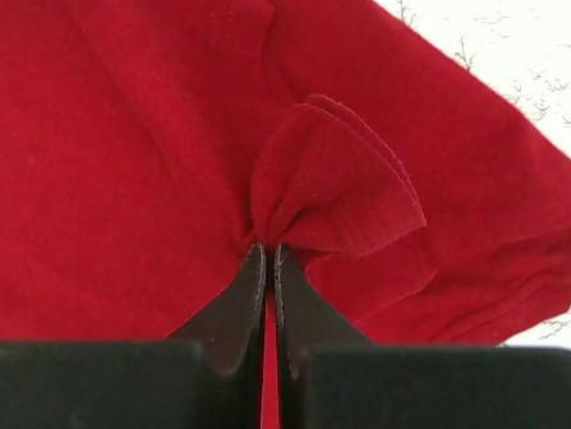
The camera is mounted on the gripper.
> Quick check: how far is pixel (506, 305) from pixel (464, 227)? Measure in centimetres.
Around 5.0cm
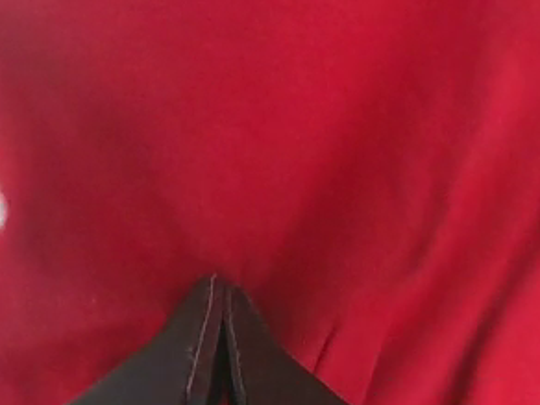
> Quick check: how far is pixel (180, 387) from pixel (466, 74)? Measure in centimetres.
Around 8.8cm
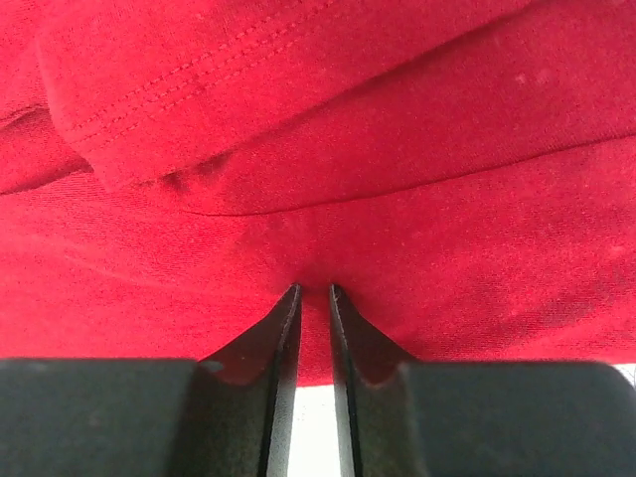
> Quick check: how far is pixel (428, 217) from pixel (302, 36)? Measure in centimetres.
Around 6.6cm
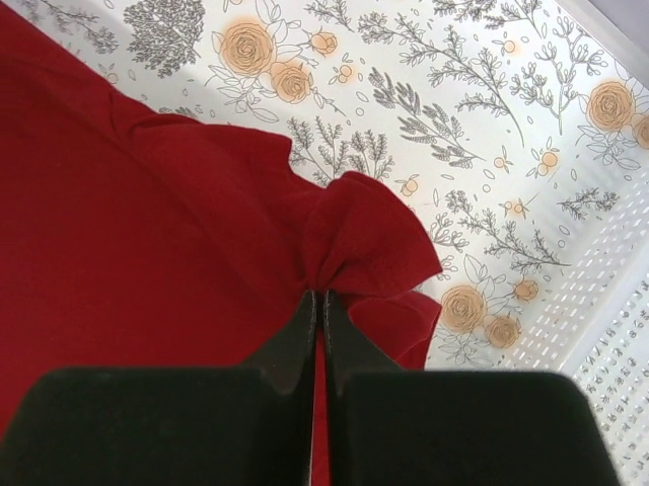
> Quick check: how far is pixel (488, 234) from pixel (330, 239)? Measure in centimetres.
Around 21.6cm
